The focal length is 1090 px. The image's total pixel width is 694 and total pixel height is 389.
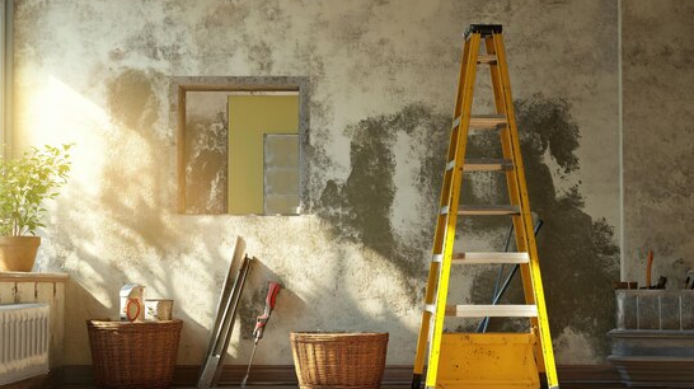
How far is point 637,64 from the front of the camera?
704 cm

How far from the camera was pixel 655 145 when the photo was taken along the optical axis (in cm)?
701

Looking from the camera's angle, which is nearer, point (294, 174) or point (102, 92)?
point (102, 92)

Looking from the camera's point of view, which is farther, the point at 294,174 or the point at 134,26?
the point at 294,174

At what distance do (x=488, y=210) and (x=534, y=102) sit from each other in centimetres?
134

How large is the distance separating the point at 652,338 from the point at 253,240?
8.43 ft

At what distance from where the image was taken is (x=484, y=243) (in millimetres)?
7047

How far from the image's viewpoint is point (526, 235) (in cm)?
586

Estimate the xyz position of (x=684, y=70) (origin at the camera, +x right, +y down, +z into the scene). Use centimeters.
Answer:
(218, -80, 704)

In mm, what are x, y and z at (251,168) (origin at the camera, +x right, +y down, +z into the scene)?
(-1145, -311, 12965)

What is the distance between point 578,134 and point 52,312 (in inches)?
139

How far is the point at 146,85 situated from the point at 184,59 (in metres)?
0.31

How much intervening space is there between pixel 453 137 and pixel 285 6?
1.61m

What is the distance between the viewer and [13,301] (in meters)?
6.08

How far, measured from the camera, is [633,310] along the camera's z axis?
6.65 m

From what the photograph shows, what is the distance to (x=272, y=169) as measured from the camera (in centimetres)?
1287

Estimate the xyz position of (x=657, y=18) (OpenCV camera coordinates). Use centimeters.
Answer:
(201, -114, 706)

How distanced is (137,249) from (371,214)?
5.06 feet

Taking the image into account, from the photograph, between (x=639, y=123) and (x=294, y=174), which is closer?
(x=639, y=123)

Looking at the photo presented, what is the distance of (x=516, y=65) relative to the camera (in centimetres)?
711

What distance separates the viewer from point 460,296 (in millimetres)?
7030
